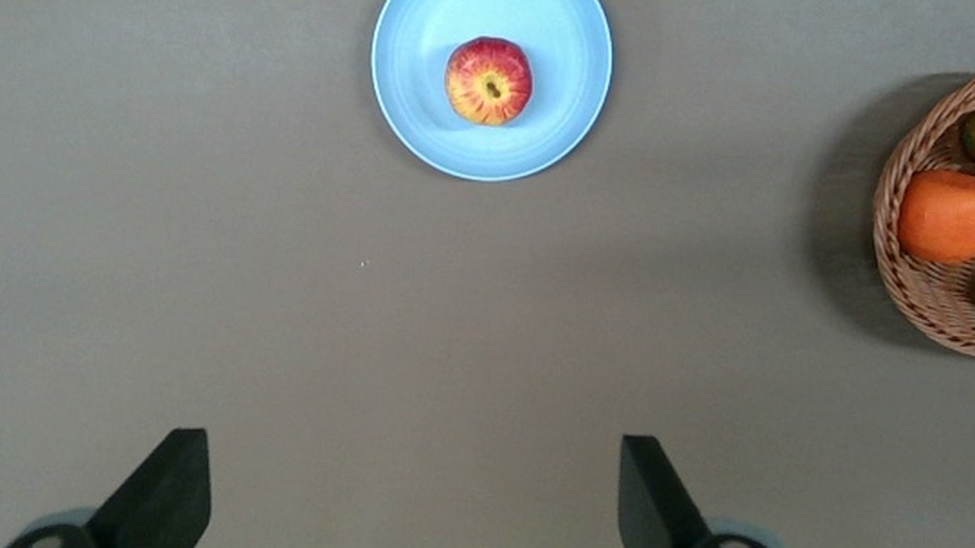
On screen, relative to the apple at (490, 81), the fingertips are lower.
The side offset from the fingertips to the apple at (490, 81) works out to 0.03 m to the right.
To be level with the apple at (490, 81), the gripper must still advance 0.39 m.
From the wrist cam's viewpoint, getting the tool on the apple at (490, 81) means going up.
